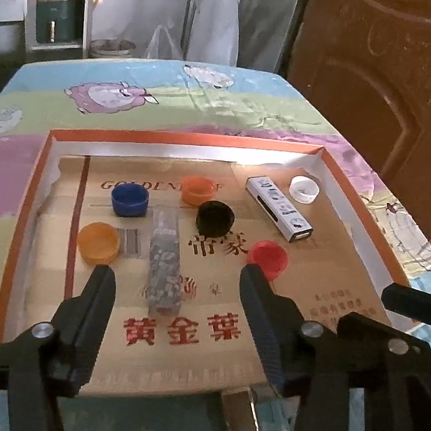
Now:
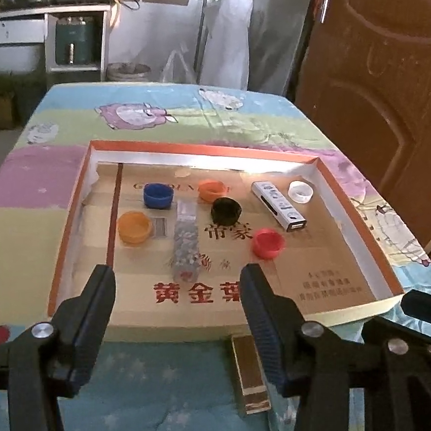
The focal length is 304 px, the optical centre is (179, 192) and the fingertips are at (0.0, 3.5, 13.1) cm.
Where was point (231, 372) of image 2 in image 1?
out of view
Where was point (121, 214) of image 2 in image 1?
[83, 226]
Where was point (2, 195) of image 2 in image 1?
out of view
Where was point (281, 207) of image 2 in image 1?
[283, 212]
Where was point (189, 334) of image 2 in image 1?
[168, 384]
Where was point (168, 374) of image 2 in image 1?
out of view
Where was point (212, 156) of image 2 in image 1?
[198, 145]
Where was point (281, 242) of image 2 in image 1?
[283, 258]
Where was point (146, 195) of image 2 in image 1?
[115, 199]
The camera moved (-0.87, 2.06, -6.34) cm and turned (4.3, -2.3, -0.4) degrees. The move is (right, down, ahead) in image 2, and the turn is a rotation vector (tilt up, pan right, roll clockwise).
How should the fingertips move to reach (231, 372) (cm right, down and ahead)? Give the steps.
Match in image 1: out of view, so can't triangulate
Estimated depth: about 18.7 cm
Right of the camera: about 3.7 cm
Down from the camera: about 12.8 cm
Offset = (right, down, depth) - fingertips = (3.7, 12.8, 18.7) - (0.0, 3.5, 13.1) = (3.7, 9.3, 5.6) cm
Would closing now pinch that exact spot? no
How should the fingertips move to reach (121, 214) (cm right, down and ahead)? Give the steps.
Match in image 1: (83, 226)
Lens distortion: small
Corrected for the turn = (83, 226) rotated by (-4.3, 2.3, 0.4) degrees = (95, 248)
Shift in y = 248 - 214 = 34 px
Pixels from centre = 248 - 192 = 56 px
Depth = (focal length * move down - pixels from centre * move ahead) / shift = (304 * 2.06 - 56 * (-6.34)) / 34 = (626.24 - (-355.04)) / 34 = 981.28 / 34 = 28.9 cm
Right of the camera: about -5.7 cm
Down from the camera: about 2.1 cm
Offset = (right, down, depth) - fingertips = (-5.7, 2.1, 28.9) - (0.0, 3.5, 13.1) = (-5.7, -1.4, 15.8) cm
Would closing now pinch that exact spot? no
